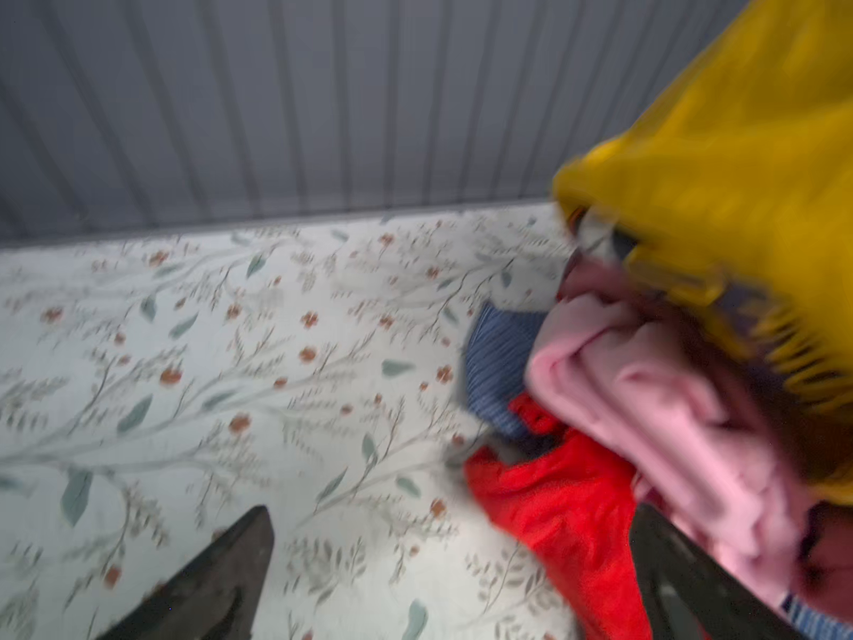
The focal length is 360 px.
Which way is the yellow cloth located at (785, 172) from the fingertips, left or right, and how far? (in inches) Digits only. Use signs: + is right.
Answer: 4.0
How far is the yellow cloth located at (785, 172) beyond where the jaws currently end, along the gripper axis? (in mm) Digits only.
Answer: 52
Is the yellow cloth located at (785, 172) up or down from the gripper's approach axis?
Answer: up
